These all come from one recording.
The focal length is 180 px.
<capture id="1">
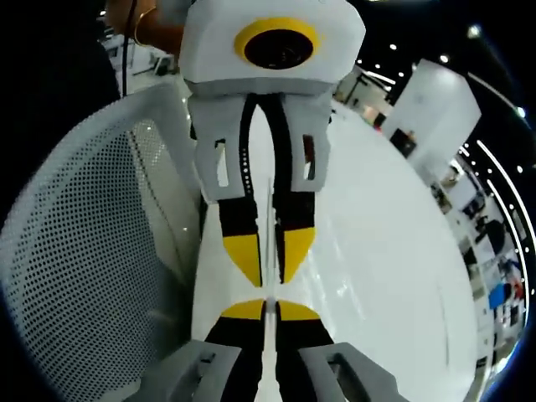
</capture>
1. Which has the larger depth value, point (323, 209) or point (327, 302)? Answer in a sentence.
My answer is point (323, 209).
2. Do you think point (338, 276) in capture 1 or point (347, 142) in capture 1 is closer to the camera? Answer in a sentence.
Point (338, 276) in capture 1 is closer to the camera.
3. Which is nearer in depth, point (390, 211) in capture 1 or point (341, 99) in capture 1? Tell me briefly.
Going with point (390, 211) in capture 1.
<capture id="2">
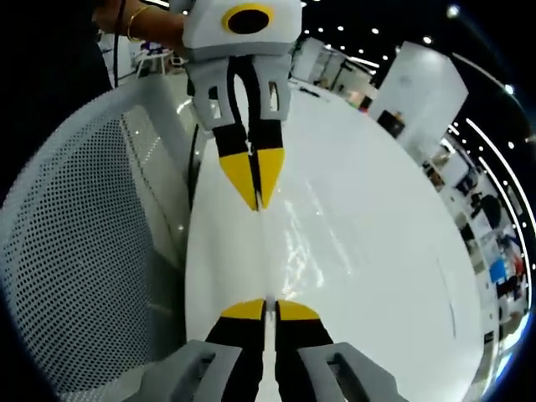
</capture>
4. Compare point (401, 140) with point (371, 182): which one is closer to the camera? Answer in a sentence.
Point (371, 182) is closest.
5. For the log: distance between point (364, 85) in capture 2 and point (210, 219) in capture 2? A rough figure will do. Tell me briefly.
Straight line: 210 inches.
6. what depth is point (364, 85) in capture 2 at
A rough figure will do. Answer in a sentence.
Point (364, 85) in capture 2 sits about 131 inches away.
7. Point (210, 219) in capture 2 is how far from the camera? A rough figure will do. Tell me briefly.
Roughly 8 inches.
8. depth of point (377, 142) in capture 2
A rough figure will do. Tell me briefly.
Around 28 inches.
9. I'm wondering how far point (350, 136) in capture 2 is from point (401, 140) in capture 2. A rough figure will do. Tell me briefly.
78 inches or so.
